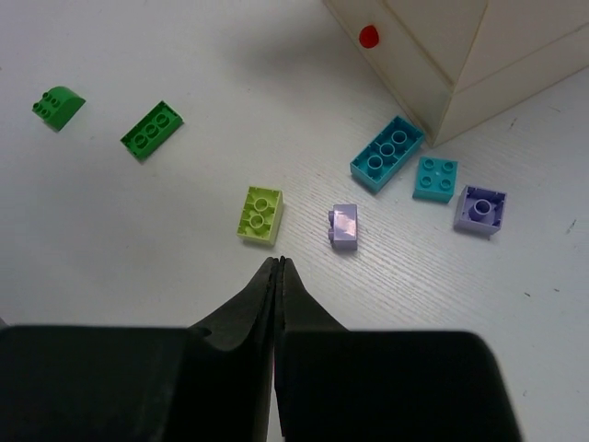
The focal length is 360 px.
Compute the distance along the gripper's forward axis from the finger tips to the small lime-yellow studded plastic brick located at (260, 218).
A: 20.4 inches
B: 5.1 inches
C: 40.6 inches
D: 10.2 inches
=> B
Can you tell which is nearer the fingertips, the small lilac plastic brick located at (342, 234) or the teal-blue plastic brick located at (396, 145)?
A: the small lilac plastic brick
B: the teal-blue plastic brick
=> A
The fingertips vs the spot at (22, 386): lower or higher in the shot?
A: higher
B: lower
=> A
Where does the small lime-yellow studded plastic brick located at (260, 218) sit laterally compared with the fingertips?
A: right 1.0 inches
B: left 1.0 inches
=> B
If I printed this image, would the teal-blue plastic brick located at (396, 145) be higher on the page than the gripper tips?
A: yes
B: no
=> A
